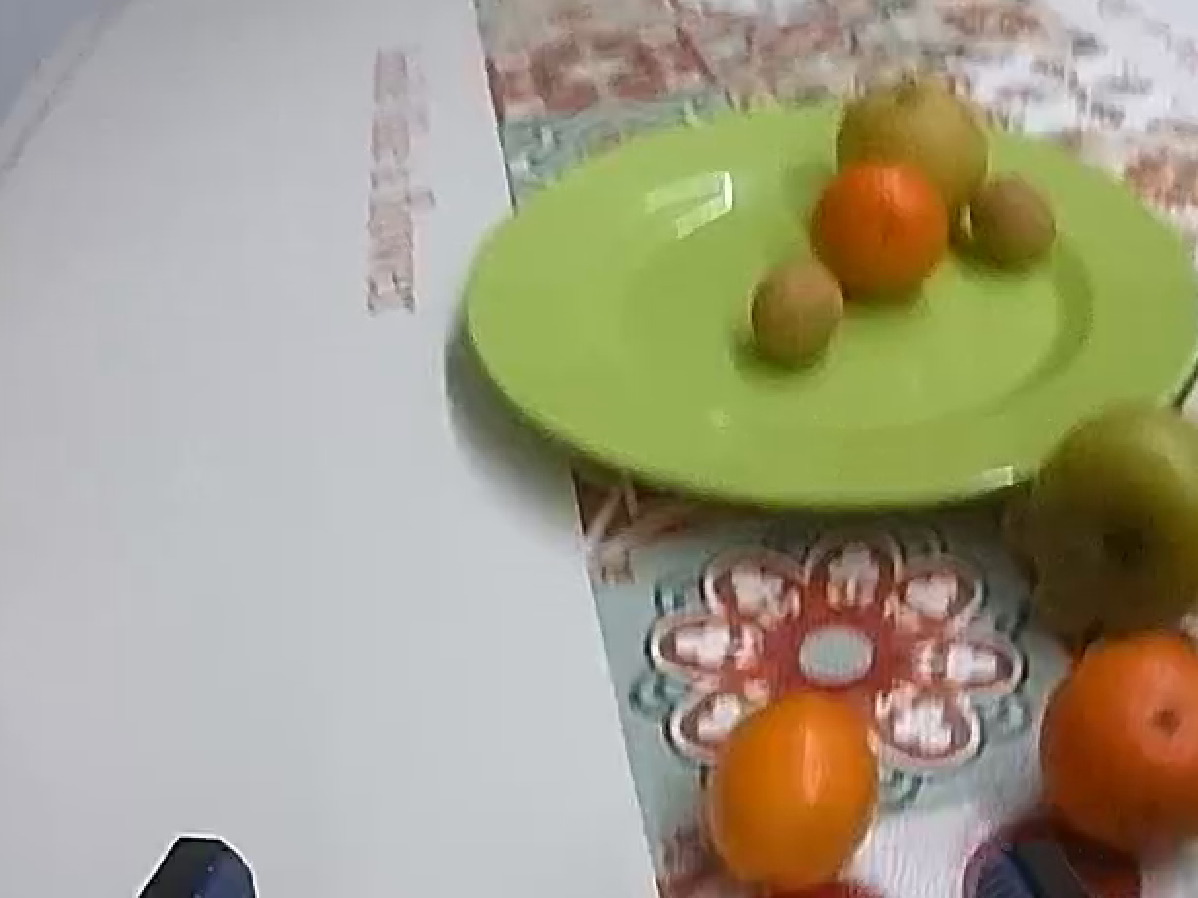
<question>Is there more horizontal room between the small orange seen at column 795, row 774 and the right edge of the photo than between it and the left edge?</question>
<answer>no</answer>
<question>In the picture, is moving to the small orange seen at column 795, row 774 from the centre a move away from or towards the right edge?</question>
<answer>towards</answer>
